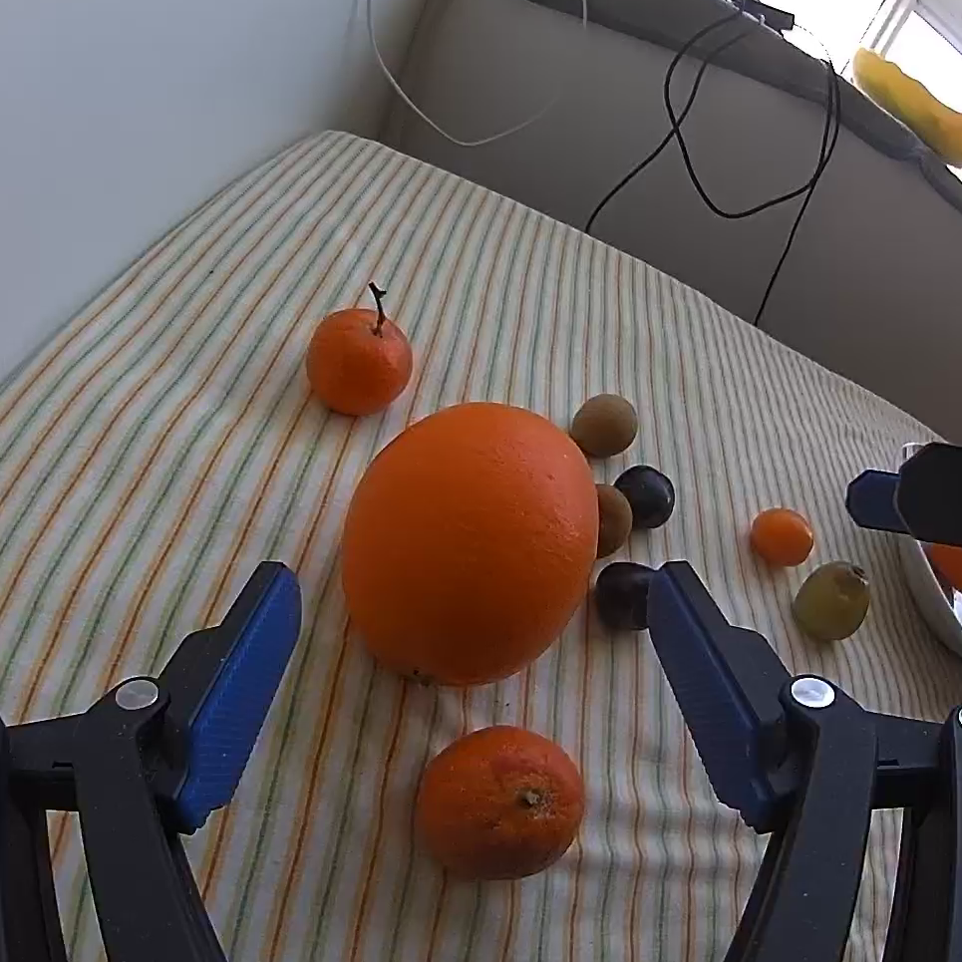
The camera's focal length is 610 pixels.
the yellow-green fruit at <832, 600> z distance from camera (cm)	20.7
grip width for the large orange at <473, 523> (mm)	58
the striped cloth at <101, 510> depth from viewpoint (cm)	14.9
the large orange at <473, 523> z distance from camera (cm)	12.9
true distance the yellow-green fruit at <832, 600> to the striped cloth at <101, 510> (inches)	10.2
